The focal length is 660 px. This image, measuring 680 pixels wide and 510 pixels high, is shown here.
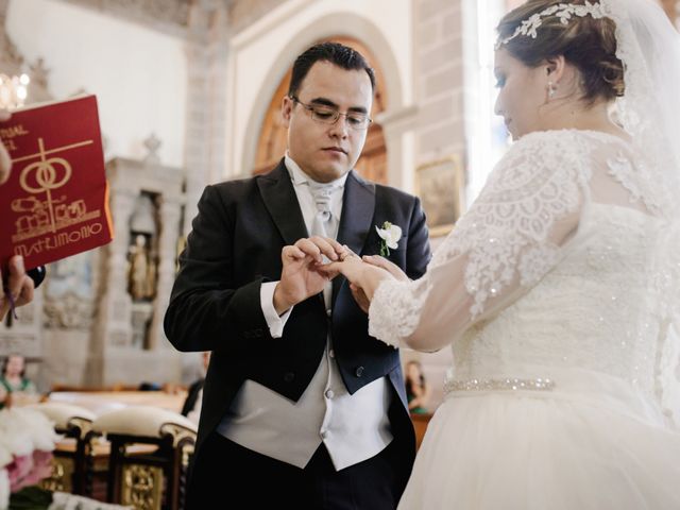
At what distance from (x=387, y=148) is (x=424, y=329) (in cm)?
590

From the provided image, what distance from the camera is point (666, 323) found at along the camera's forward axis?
1677 mm

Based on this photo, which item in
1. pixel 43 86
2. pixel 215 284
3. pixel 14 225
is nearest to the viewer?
pixel 14 225

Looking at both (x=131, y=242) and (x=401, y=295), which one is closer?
(x=401, y=295)

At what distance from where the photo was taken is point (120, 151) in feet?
34.6

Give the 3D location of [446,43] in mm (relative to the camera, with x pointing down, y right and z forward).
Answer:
(-2088, 1052, 6543)

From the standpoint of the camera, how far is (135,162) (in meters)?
10.4

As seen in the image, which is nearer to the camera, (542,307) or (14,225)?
(14,225)

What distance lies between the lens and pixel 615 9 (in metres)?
1.66

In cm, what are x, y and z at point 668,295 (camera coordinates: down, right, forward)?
(10, 82, 166)

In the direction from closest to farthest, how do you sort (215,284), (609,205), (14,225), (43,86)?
1. (14,225)
2. (609,205)
3. (215,284)
4. (43,86)

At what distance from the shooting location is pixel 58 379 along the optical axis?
9.70 m

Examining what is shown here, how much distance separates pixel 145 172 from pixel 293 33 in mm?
3318

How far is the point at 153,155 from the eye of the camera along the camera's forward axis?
10.6 metres

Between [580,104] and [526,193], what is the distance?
13.9 inches

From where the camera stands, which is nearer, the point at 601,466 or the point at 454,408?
the point at 601,466

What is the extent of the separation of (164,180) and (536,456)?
32.9ft

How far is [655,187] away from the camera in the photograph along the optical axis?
63.2 inches

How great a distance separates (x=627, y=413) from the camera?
57.6 inches

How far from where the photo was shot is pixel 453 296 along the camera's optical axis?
4.73ft

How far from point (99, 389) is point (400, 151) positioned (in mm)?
5266

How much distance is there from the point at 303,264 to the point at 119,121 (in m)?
9.73

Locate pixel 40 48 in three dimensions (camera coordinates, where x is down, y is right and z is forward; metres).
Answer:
(-3.09, -4.47, 9.93)
